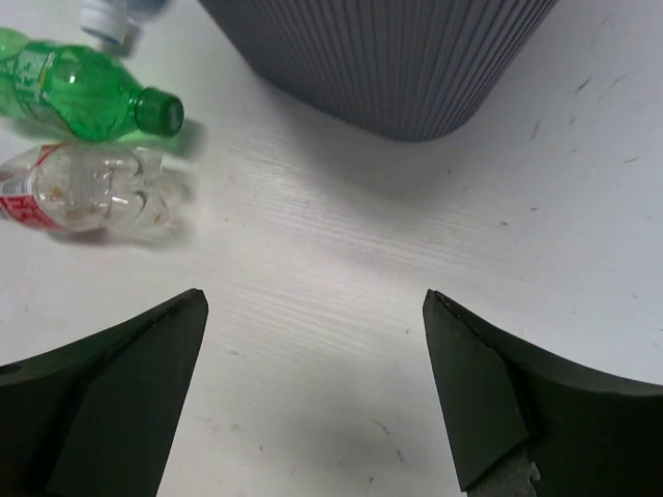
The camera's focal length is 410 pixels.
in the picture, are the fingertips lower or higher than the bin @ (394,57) lower
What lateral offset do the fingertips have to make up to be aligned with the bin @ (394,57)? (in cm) right 3.0
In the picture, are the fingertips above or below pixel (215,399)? above
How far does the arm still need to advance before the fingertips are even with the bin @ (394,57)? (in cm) 7.9
